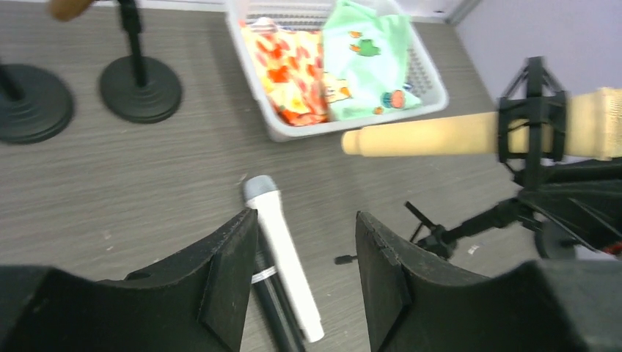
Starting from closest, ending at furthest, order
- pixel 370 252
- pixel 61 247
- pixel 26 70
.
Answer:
pixel 370 252 → pixel 61 247 → pixel 26 70

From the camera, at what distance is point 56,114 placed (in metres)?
0.40

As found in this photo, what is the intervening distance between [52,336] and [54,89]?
506mm

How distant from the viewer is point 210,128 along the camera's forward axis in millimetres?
488

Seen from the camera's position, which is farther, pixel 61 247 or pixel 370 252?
pixel 61 247

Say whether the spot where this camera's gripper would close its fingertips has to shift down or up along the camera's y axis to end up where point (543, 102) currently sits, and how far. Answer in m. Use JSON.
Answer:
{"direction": "up", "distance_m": 0.067}

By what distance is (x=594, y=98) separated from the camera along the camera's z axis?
0.20 m

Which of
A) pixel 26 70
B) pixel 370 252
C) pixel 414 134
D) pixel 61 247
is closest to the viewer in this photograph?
pixel 370 252

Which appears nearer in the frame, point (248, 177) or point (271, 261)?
point (271, 261)

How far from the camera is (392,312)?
82 mm

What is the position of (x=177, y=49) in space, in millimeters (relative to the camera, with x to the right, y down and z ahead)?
(-220, -212, 519)

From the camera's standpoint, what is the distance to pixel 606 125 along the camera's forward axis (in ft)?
0.65

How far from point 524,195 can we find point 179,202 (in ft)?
1.30

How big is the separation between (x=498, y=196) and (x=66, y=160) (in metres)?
0.77

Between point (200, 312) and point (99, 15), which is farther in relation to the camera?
point (99, 15)

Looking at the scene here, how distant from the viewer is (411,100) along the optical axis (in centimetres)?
55.3

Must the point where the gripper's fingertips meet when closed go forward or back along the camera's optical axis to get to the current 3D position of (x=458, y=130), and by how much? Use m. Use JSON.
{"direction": "forward", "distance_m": 0.098}

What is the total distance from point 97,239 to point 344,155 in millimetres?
384

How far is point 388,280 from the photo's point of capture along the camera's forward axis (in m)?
0.09

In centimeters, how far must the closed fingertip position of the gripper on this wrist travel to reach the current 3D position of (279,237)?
29.3

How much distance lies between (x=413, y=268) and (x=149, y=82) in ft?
1.60

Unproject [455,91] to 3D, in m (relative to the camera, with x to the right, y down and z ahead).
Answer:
(0.346, -0.207, 0.751)

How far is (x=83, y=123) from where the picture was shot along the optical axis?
16.72 inches

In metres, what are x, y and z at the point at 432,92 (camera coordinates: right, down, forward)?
(0.220, -0.154, 0.572)

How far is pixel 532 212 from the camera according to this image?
28.2 centimetres

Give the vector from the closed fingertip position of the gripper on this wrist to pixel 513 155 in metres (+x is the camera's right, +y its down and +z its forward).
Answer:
(0.149, -0.034, 0.078)

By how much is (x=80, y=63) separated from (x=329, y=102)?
1.215ft
